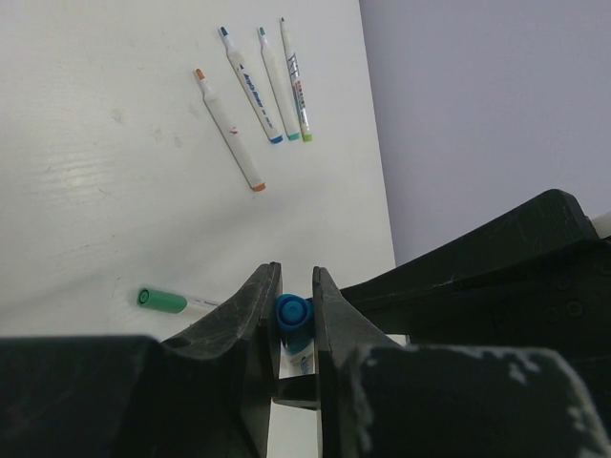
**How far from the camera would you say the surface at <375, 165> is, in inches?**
25.8 inches

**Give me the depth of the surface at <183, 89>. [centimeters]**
27.4 centimeters

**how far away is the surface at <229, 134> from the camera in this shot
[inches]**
12.3 inches

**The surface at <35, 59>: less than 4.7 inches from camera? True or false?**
False

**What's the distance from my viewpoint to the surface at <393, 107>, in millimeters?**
696 millimeters

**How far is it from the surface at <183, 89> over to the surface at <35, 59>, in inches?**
3.9 inches

